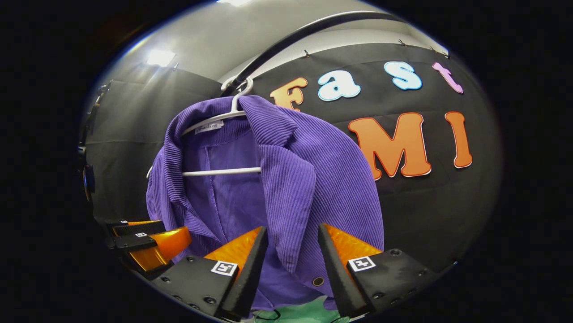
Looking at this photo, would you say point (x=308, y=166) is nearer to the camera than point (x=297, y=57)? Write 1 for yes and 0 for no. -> 1
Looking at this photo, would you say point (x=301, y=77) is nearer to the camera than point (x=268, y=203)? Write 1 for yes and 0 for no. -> 0
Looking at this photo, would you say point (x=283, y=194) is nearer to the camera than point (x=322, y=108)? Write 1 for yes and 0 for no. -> 1
